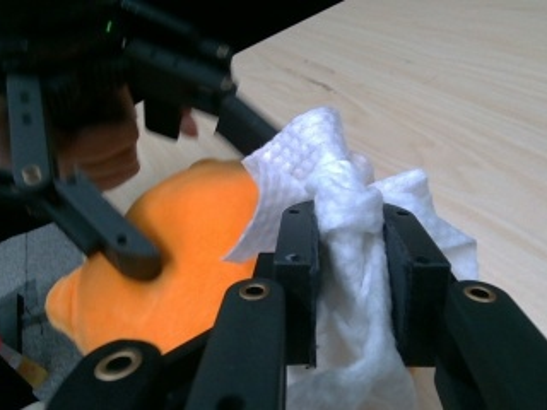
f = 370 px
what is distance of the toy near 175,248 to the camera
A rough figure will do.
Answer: Looks like 12 centimetres.
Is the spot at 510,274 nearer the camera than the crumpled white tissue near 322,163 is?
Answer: Nope.
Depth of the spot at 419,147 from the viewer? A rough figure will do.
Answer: Close to 27 centimetres.
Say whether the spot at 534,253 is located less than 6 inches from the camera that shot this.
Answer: Nope.
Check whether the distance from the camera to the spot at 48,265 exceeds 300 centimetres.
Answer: Nope.
